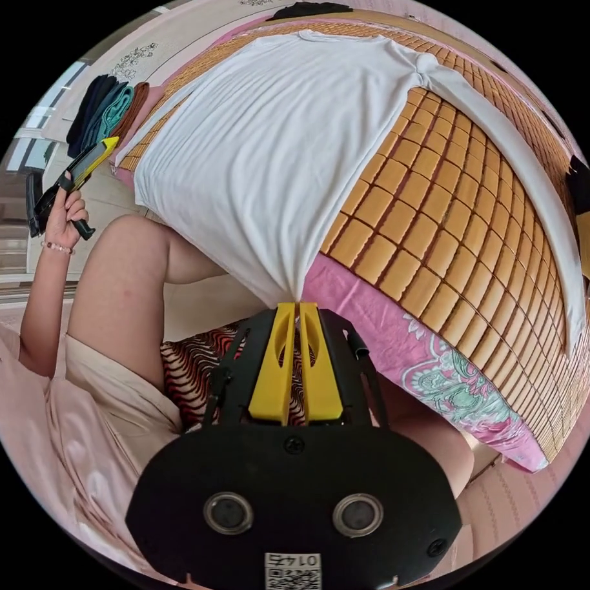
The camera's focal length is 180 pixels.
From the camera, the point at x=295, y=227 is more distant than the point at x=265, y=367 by 11.8 cm.
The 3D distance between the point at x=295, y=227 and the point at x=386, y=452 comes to 19.7 cm.
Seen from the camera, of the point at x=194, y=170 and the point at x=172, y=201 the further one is the point at x=172, y=201.
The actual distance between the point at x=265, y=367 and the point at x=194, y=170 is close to 28.4 cm.
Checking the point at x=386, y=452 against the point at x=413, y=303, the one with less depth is the point at x=386, y=452.
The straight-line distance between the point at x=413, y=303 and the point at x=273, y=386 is 13.9 cm.
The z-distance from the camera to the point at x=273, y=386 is 6.6 cm.
